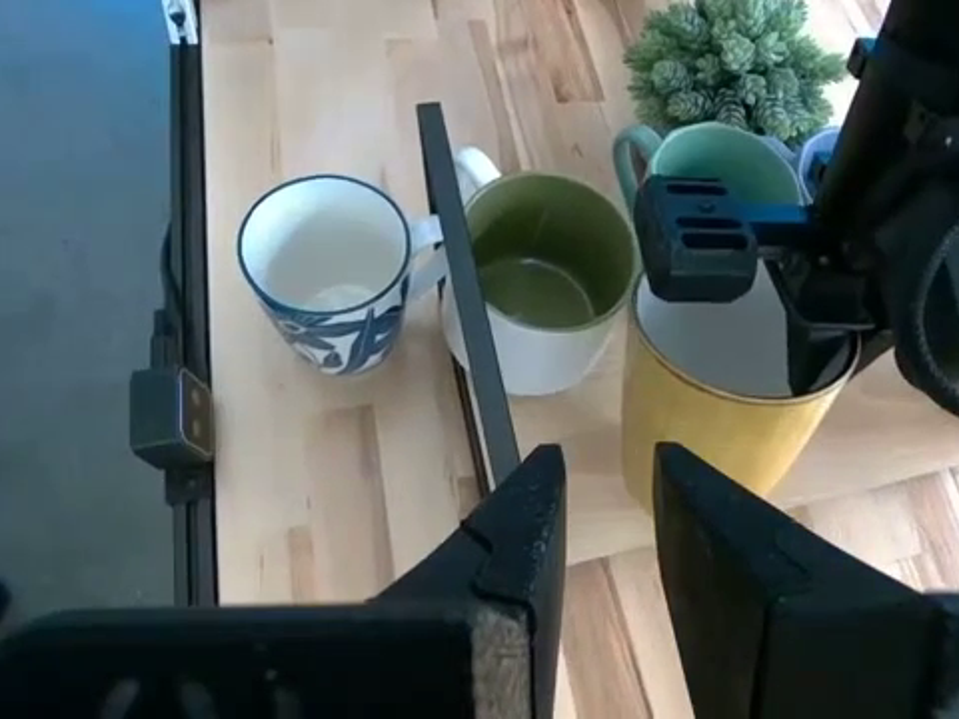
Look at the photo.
Prompt: When the thin black bar at pixel column 470, row 350 is the comparison point, does the olive-lined white mug at pixel column 540, row 280 sit closer to the camera or farther from it?
Response: farther

Prompt: Is the yellow mug at pixel column 730, row 408 found to the left or right of the olive-lined white mug at pixel column 540, row 280 in this wrist-cam image?
Response: right

Prompt: Answer farther or closer: relative to the camera, which way must the olive-lined white mug at pixel column 540, row 280 move to reach the yellow mug at pixel column 730, row 408?
Response: closer

Prompt: To land on the blue-flowered white mug at pixel column 326, row 270, should the yellow mug at pixel column 730, row 408 move up or down on screen?
Response: up

Prompt: Which way along the image's horizontal axis does the olive-lined white mug at pixel column 540, row 280 need to go to meet the blue-flowered white mug at pixel column 326, row 270? Reply with left or right.
Response: left

Prompt: Getting the thin black bar at pixel column 470, row 350 to the blue-flowered white mug at pixel column 326, row 270 means moving it which way on screen, right or left?
Response: left

